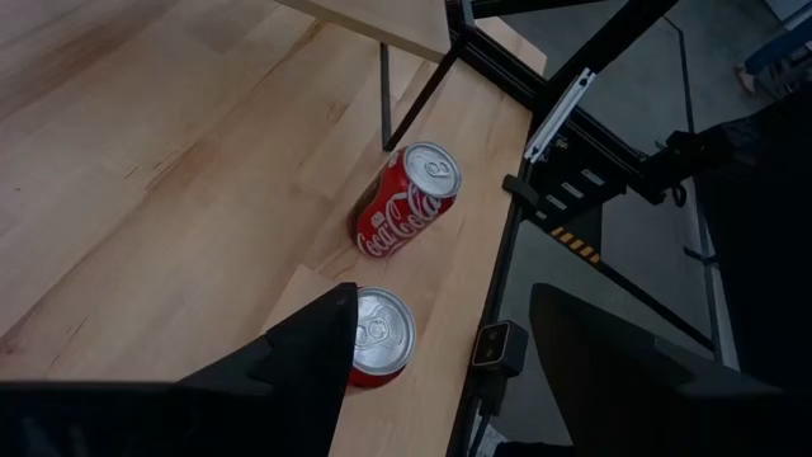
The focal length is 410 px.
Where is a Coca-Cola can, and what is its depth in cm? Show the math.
Pixel: (410, 194)
Opposite edges: (380, 172), (425, 227)
Span in the image = √((425 − 380)² + (227 − 172)²) = 71 px
Actual span ≈ 5.9 cm
Distance from the camera = focal length × actual span / span in the image = 410 × 5.9 / 71 = 34.1 cm
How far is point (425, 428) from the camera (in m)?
0.368
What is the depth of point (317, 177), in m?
0.428
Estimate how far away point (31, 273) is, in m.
0.284
